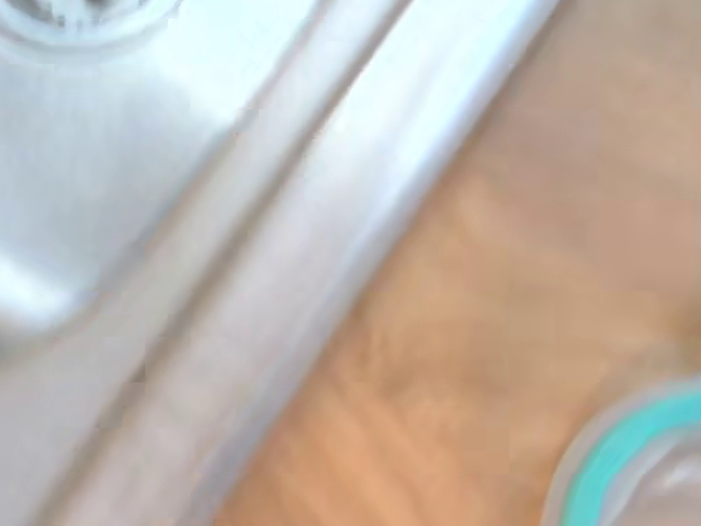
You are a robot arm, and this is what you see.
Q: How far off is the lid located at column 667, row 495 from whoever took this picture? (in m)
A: Close to 0.180 m.
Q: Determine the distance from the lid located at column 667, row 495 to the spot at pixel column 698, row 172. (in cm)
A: Estimated: 7.2 cm.
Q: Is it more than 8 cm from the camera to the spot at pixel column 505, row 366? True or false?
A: true
